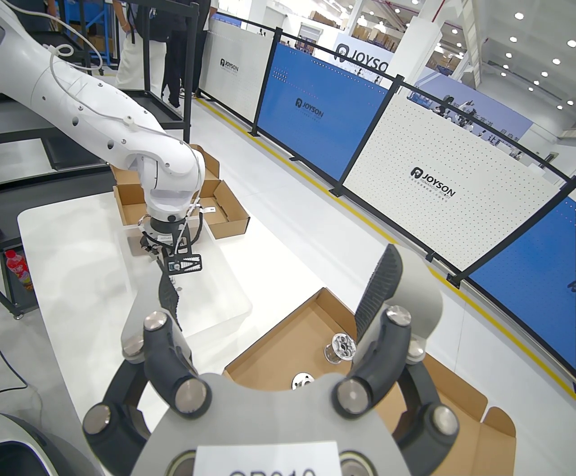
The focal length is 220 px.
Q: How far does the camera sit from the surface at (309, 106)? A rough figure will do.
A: 211 cm
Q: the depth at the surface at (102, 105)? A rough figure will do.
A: 27 cm
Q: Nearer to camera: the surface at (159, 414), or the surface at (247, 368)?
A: the surface at (159, 414)
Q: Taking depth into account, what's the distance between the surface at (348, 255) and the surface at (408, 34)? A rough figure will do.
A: 306 cm
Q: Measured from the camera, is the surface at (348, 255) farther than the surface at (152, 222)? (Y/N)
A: Y
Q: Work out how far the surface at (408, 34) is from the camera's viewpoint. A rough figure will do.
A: 247 cm
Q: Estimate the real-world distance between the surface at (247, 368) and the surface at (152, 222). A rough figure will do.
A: 34 cm
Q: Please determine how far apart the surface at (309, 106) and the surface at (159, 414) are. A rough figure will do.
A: 244 cm
